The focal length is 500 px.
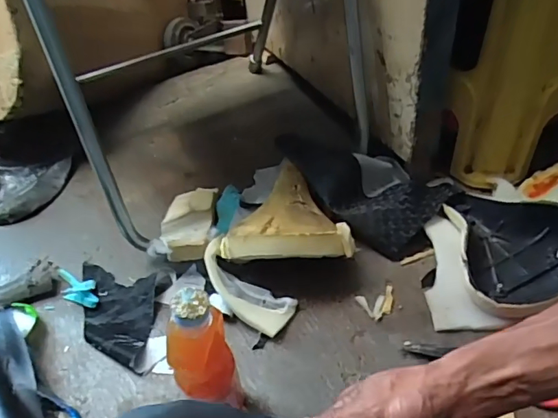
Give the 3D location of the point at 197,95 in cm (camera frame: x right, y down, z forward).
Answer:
(-17.9, -24.9, 108.1)

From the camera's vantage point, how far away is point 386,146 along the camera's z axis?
844mm

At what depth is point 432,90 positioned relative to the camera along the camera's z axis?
73.8 centimetres

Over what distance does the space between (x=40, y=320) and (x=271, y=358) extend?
333 mm

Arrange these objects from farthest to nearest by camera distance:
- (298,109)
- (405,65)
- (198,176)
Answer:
(298,109), (198,176), (405,65)

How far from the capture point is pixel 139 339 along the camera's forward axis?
0.652m

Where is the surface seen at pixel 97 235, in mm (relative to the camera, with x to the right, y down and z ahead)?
(-304, 44, 815)

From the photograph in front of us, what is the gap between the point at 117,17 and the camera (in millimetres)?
939

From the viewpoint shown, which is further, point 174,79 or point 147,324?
point 174,79

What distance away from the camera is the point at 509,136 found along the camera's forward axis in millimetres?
786

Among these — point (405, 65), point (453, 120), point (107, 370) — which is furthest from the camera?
point (453, 120)

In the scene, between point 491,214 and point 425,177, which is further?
point 425,177

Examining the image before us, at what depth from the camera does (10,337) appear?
0.618 m

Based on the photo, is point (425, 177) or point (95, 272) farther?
point (425, 177)

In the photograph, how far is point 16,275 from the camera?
0.759 m

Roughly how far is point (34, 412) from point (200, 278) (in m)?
0.272

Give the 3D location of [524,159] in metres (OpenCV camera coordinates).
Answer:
(0.378, -0.077, 0.796)

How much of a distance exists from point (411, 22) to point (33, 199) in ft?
2.222

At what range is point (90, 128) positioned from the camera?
63.5 centimetres

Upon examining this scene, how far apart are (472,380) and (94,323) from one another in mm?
500

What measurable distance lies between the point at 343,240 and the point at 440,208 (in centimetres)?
18.9

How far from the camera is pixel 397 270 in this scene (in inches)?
29.08

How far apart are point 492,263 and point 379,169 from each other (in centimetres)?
22.7
